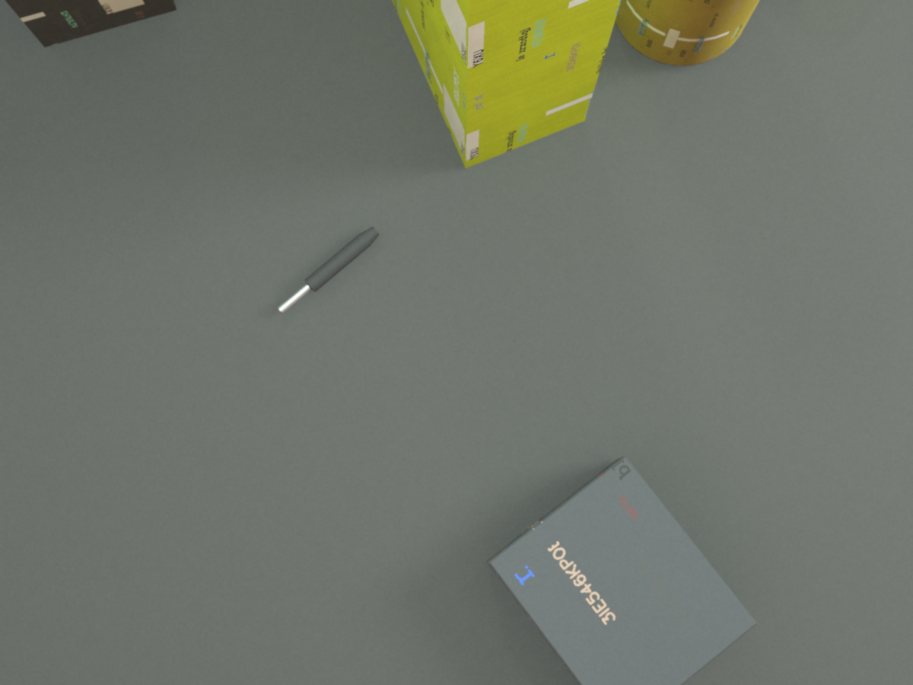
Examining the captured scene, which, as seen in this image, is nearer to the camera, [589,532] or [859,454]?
[589,532]

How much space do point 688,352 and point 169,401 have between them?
238 mm

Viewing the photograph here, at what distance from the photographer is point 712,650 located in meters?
0.451

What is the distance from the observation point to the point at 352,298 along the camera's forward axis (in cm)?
50.7

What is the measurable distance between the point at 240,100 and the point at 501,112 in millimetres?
137

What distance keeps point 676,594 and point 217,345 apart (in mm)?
230

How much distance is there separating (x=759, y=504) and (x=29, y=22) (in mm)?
397

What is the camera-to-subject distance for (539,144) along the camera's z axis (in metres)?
0.520

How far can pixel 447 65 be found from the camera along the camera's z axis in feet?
1.471

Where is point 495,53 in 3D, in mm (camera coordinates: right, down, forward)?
(14, -106, 404)

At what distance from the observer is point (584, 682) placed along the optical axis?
44.9 cm

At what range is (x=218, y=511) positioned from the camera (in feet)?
1.607

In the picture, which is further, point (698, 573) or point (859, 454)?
point (859, 454)

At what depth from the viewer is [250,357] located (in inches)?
19.77

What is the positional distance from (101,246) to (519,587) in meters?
0.247

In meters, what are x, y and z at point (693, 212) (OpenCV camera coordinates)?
(0.111, -0.061, 0.514)

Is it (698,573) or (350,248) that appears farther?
(350,248)

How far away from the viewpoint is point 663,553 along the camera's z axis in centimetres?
45.8

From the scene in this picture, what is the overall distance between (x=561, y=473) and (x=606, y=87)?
0.608 ft

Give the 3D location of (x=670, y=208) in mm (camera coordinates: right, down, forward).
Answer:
(100, -63, 514)

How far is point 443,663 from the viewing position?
0.478m
